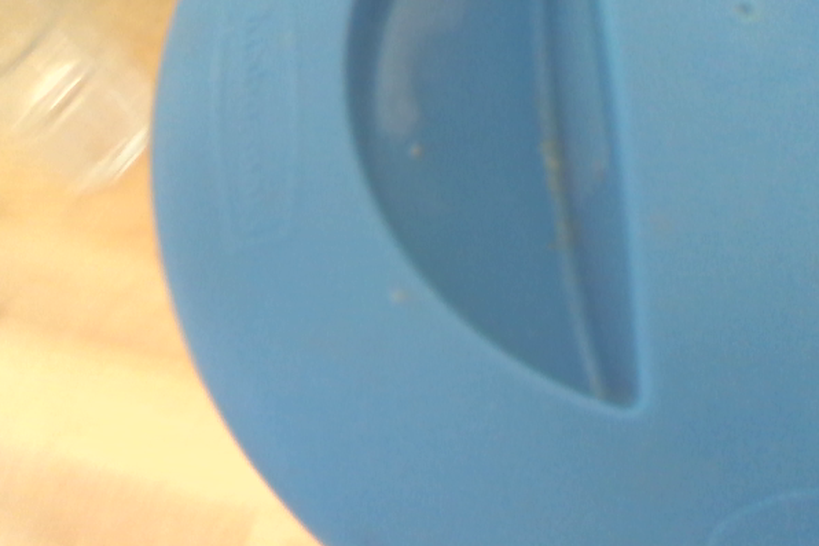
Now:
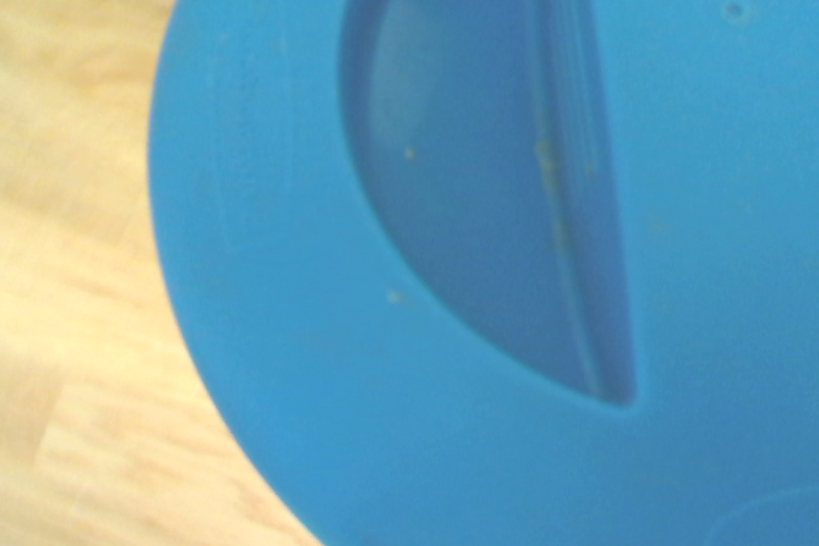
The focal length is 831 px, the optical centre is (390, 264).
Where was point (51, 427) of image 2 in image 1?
out of view
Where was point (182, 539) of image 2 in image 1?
out of view
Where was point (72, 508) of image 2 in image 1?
out of view
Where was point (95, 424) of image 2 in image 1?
out of view
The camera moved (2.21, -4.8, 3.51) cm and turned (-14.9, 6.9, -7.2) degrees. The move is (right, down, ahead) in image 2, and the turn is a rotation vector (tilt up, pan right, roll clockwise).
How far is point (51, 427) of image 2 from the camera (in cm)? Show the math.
In image 1: out of view, so can't triangulate
Estimated depth: about 37.0 cm
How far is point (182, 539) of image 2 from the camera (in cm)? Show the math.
In image 1: out of view, so can't triangulate
Estimated depth: about 38.0 cm
